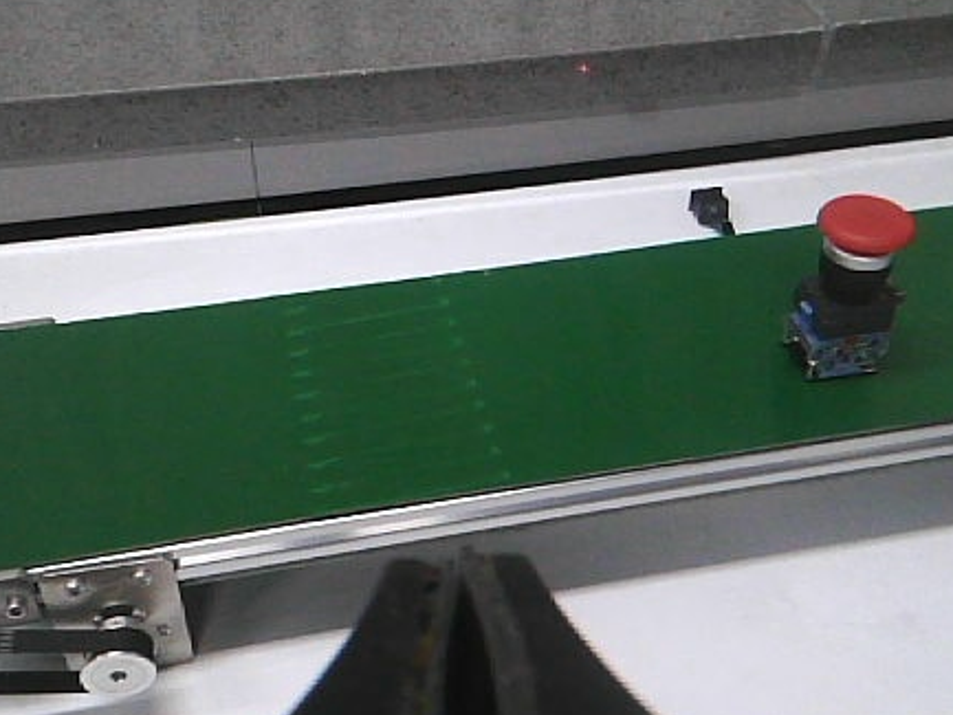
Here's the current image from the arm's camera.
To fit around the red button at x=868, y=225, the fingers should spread 3.7cm.
